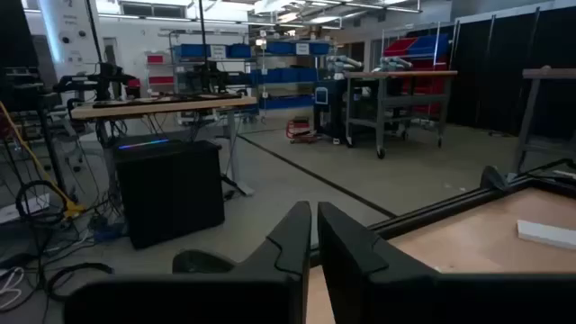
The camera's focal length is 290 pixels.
Q1. How far from the camera would you say pixel (x=561, y=33) is?
A1. around 3.23m

Q2. Could you work out the distance between pixel (x=79, y=85) and pixel (x=561, y=33)?
A2. around 4.76m

Q3. How much extra distance from the camera does pixel (x=309, y=212) have compared with pixel (x=346, y=273)?
A3. around 0.02m

